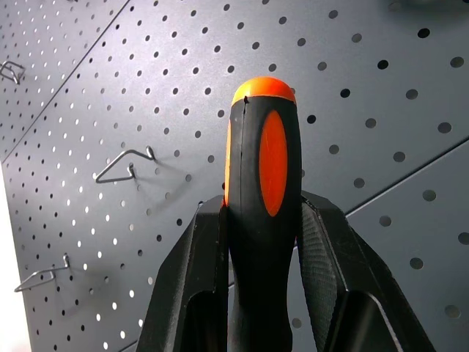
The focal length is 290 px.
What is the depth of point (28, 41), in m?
0.416
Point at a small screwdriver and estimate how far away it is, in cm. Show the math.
Position in the image: (262, 191)
Edge pixels: (227, 214), (300, 214)
Size in pixels = 300 - 227 = 73 px
Real size ~ 2.2 cm
Depth = focal length * real size / size in pixels = 290 * 2.2 / 73 = 8.7 cm
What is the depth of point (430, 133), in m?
0.154
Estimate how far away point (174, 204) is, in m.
0.235
